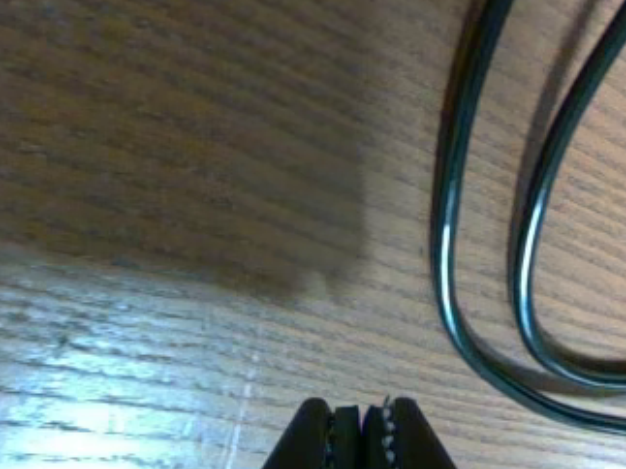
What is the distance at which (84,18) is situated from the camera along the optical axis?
8.7 centimetres

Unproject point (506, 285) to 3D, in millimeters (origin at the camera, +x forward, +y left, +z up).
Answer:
(130, -41, -11)

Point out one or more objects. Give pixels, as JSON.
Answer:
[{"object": "black cable", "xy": [444, 250]}]

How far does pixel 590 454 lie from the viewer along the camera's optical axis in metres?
0.16

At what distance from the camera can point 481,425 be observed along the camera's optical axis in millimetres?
143

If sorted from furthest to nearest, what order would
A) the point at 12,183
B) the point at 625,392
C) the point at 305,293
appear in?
the point at 625,392 → the point at 305,293 → the point at 12,183

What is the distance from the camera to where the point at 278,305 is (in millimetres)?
114

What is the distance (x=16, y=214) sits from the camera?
0.307 ft

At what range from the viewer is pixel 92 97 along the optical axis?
91 mm

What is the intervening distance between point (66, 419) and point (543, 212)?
0.312ft

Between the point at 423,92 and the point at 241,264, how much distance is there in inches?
1.70

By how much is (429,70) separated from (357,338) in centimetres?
5.2

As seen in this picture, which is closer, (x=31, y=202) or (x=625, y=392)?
(x=31, y=202)

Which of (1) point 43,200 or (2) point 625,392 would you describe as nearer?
(1) point 43,200

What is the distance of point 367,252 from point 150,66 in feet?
0.16

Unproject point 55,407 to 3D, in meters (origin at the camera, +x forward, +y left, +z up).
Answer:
(0.106, 0.042, -0.028)

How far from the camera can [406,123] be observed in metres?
0.11

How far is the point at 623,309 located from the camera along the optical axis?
146 mm
